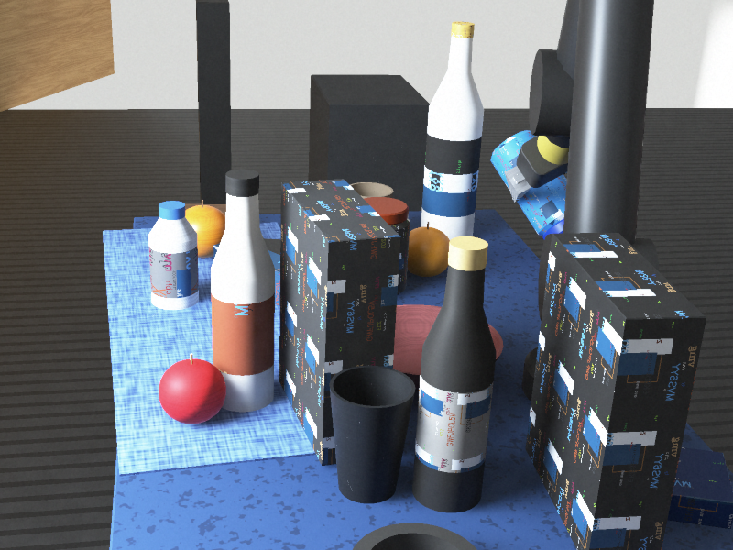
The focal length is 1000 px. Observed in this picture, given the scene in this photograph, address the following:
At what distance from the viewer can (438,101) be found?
1361 millimetres

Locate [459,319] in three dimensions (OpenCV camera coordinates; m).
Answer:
(0.073, 0.035, 0.785)

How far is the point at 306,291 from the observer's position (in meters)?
0.890

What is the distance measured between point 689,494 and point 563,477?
0.106 meters

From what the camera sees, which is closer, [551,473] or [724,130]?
[551,473]

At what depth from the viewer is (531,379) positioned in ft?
3.297

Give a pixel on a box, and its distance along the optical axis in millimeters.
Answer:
[332, 297], 830 millimeters

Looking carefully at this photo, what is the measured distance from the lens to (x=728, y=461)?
2491 mm

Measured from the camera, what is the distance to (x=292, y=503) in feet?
2.767

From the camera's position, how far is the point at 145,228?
1.424 metres

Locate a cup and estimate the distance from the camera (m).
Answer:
(370, 430), 0.810 m

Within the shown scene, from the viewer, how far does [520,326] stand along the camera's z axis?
118.0 centimetres

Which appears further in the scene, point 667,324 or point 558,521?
point 558,521

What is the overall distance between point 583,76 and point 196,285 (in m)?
0.512

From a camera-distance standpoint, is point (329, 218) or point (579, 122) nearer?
point (329, 218)

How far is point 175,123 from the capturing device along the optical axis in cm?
524.4

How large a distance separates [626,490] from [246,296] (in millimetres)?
378

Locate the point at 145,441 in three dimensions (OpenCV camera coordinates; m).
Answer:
(-0.203, 0.152, 0.917)

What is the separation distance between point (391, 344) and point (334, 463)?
0.123m
